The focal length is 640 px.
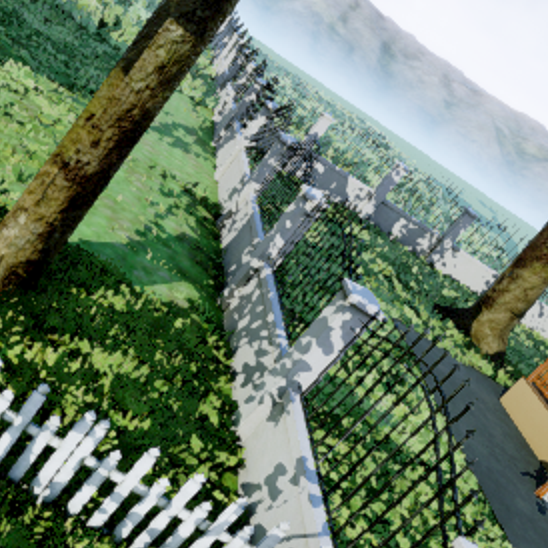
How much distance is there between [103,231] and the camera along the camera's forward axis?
31.9ft

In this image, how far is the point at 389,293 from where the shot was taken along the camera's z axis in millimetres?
17868

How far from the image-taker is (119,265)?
30.5 ft

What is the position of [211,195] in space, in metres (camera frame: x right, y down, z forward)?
(-1.55, -1.92, 15.04)

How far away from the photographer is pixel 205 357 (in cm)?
884

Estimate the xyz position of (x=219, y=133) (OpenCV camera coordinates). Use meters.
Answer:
(-1.74, -4.37, 19.26)

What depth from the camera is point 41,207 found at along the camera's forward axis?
253 inches

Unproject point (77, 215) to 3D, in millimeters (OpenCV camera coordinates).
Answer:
(-2143, -646, 6637)

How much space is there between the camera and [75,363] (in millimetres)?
6857

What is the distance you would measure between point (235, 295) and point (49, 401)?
486 centimetres

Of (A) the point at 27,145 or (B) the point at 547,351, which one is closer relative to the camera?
(A) the point at 27,145

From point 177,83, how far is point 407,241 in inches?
775

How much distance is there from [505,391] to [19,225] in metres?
14.8

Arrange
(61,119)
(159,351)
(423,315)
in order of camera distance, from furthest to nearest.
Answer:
1. (423,315)
2. (61,119)
3. (159,351)

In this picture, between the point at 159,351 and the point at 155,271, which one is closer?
the point at 159,351

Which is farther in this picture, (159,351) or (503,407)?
(503,407)

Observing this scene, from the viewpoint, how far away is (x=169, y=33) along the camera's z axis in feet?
19.3

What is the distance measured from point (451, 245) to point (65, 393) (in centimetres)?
2078

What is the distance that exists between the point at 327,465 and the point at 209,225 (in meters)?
5.79

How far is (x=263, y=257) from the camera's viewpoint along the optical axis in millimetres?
10386

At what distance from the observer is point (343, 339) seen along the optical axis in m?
7.40

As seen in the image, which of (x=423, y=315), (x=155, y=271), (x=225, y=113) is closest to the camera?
(x=155, y=271)

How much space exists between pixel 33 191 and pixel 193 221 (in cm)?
651
